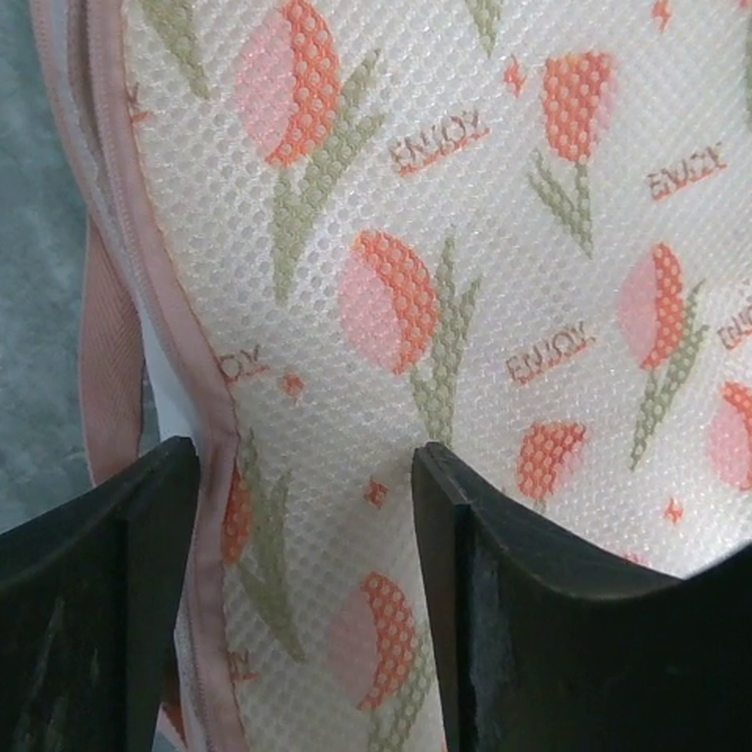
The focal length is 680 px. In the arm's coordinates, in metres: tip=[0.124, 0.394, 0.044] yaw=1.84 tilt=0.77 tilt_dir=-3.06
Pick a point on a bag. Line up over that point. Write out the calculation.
Bag: pixel (444, 202)
Where the gripper would land: (304, 458)
Error right in the picture ≈ 0.027 m
Error up in the picture ≈ 0.054 m
Picture right, in the arm's axes = (cos(yaw), sin(yaw)) = (cos(1.84), sin(1.84)) = (-0.266, 0.964)
Picture up, in the arm's axes = (-sin(yaw), cos(yaw)) = (-0.964, -0.266)
Move = error right × picture right + error up × picture up = 0.027 × (-0.266, 0.964) + 0.054 × (-0.964, -0.266) = (-0.059, 0.012) m
New position = tip + move = (0.124, 0.394) + (-0.059, 0.012) = (0.065, 0.406) m
Distance to move = √((-0.059)² + 0.012²) = 0.060 m
Lined up before the move (within 0.02 m)? 0.060 ≥ 0.02, so no
